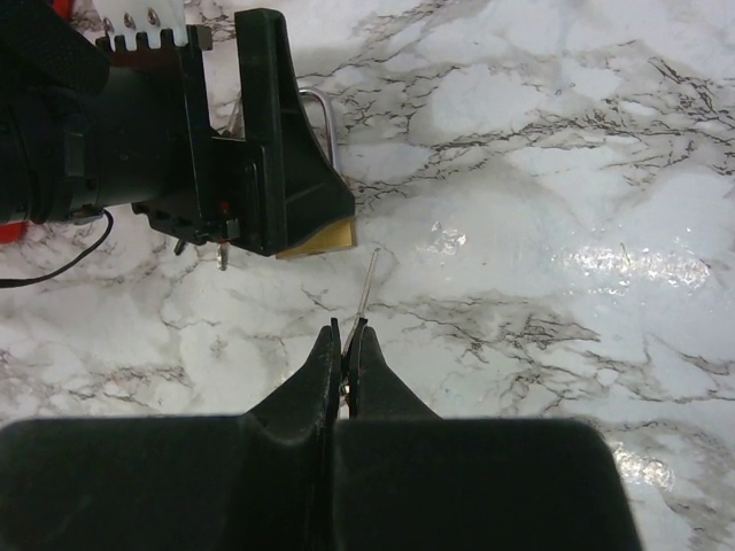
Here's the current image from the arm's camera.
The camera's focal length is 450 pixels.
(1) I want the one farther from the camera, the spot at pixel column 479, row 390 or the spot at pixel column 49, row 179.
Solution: the spot at pixel column 479, row 390
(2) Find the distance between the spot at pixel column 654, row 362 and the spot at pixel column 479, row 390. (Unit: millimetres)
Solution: 94mm
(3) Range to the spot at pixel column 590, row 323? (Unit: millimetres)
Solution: 249mm
